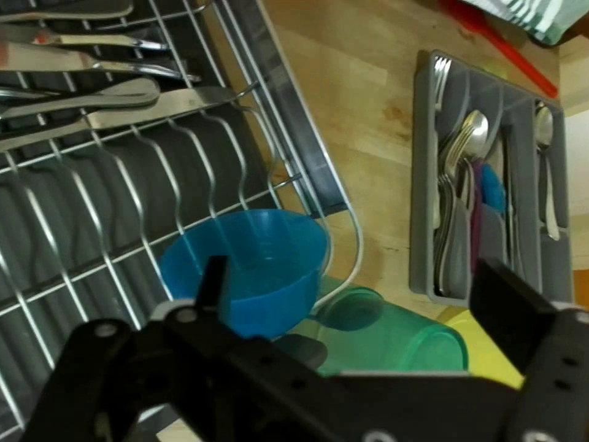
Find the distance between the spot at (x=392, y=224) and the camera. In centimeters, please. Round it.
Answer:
54 cm
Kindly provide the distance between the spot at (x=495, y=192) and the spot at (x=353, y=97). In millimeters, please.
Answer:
226 mm
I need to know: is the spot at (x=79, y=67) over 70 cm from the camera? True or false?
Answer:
false
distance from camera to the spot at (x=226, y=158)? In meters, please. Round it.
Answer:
0.41 m
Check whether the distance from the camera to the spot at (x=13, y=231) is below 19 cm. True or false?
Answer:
false
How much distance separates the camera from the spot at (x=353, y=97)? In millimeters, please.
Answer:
537 mm
